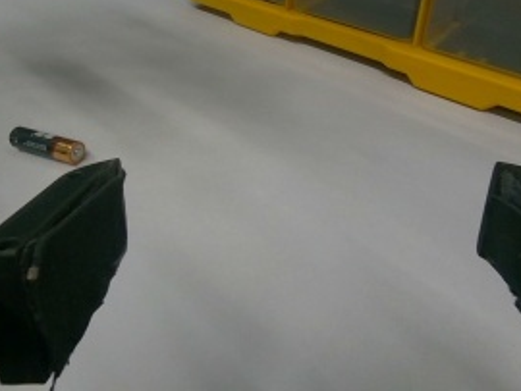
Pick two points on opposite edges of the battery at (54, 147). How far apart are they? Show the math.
True size ≈ 5.1 cm
Edge pixels: (9, 136), (86, 155)
Size in the image = sqrt((86 - 9)^2 + (155 - 136)^2) = 79 px
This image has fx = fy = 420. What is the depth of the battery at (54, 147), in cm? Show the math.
Distance = focal length * true size / size in the image = 420 * 5.1 / 79 = 27.1 cm
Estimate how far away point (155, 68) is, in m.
0.345
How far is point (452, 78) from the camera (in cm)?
28.1
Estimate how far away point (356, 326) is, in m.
0.168
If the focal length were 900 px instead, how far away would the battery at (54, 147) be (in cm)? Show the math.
Distance = focal length * true size / size in the image = 900 * 5.1 / 79 = 58.1 cm
